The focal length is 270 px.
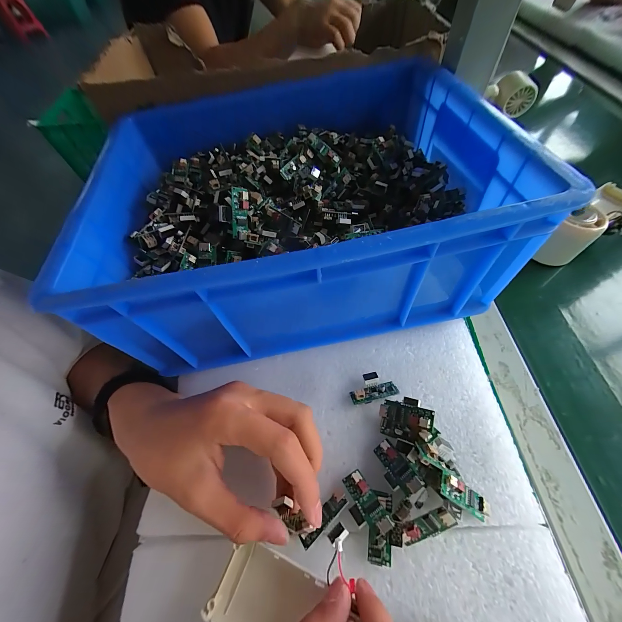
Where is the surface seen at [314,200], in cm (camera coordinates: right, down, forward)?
(0.3, -10.9, 26.7)

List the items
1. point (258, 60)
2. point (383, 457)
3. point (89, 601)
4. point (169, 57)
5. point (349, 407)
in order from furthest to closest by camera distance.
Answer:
point (258, 60) > point (169, 57) > point (89, 601) > point (349, 407) > point (383, 457)

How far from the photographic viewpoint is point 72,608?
0.755 ft

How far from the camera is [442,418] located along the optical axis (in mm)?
212

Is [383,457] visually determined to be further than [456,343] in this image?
No

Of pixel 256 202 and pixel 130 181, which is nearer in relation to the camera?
pixel 256 202

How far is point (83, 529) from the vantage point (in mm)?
242

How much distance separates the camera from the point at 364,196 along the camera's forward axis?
0.881ft

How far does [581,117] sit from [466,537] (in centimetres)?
117.0

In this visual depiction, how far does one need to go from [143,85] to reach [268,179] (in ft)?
0.661

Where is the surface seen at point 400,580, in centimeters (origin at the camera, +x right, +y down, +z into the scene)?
(5.5, 16.6, 16.6)

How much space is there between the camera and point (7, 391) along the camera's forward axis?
191 millimetres

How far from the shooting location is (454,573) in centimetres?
16.5

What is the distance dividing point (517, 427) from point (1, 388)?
399 millimetres

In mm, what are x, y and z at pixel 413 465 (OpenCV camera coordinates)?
(70, 105, 184)

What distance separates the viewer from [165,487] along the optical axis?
0.172 metres

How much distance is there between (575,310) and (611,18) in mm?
737

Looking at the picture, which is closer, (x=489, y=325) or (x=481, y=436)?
(x=481, y=436)

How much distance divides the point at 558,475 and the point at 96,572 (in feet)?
1.374

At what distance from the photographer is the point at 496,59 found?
0.835 feet

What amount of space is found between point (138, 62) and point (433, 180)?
1.604ft

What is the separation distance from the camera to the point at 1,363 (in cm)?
19.1

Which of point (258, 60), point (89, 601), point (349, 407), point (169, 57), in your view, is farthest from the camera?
point (258, 60)
